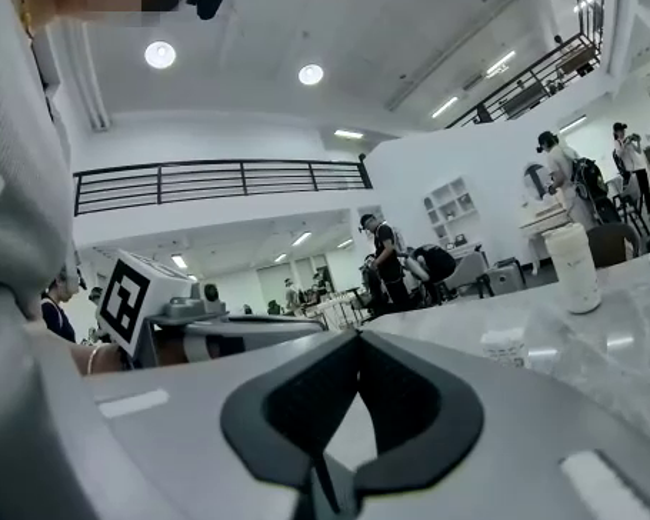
Is the distance from the camera to the container at [503, 347] smaller than the distance from the camera to the spot at pixel [450, 165]? True or false?
true
distance camera the spot at pixel [452, 313]
Roughly is fine.
0.7 m
camera to the spot at pixel [493, 255] distance pls
Roughly is fine.
2.8 m
The spot at pixel [240, 53] or the spot at pixel [259, 305], which one's closer?
the spot at pixel [240, 53]
Guess how far the spot at pixel [509, 113] is from the lens. Roughly is fine.
3.0 m
